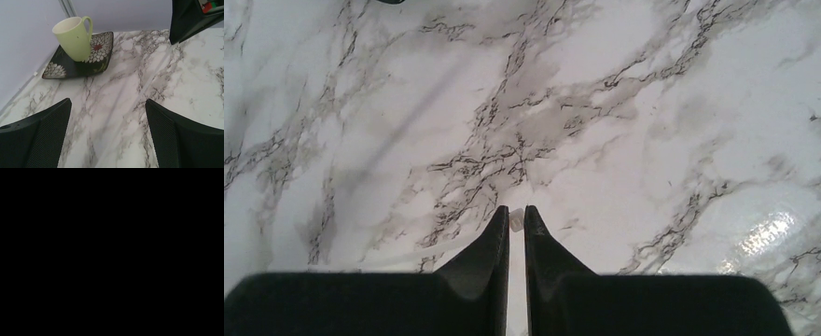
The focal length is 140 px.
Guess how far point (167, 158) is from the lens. 9.7 cm
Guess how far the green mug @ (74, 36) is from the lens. 35.7 cm
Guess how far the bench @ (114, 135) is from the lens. 26.2 cm
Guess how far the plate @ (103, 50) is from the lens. 43.4 cm
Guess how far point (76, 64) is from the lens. 42.3 cm
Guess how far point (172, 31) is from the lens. 19.3 cm
